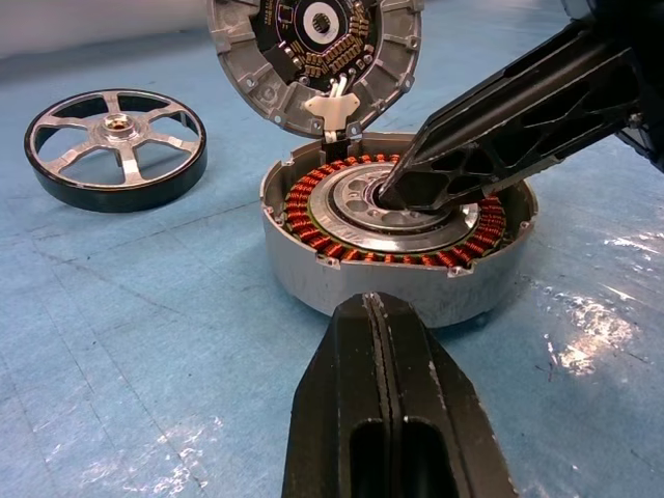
Input: Quick check: how far is the spot at pixel (x=649, y=122) from the motor housing located at (x=395, y=273)?
Output: 0.073 metres
Input: Which of the two, the spot at pixel (x=252, y=343) or the spot at pixel (x=649, y=122), is further from the camera?
Output: The spot at pixel (x=252, y=343)
Input: What's the depth of the motor housing located at (x=395, y=273) in this frame?
Output: 0.109 metres
Input: Can you tell how far the spot at pixel (x=6, y=422) is from the camera?
Output: 0.111 metres
Input: Please determine how far apart the spot at pixel (x=447, y=115) and the spot at pixel (x=6, y=422) are.
Output: 0.153 metres
Input: Camera-to-spot at pixel (x=346, y=357) range?
Output: 0.072 metres
Input: Estimate the camera's range to the spot at pixel (x=342, y=354).
Output: 0.072 metres
